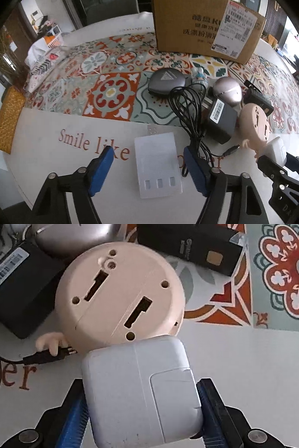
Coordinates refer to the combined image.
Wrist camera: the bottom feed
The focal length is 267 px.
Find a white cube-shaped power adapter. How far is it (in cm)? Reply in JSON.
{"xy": [138, 409], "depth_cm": 9.7}
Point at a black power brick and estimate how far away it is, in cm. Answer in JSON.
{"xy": [22, 288], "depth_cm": 15.0}
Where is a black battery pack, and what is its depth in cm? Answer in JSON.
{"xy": [186, 236], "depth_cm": 16.0}
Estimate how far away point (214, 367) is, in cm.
15.8
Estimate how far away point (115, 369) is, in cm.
10.3
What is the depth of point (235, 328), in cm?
16.4
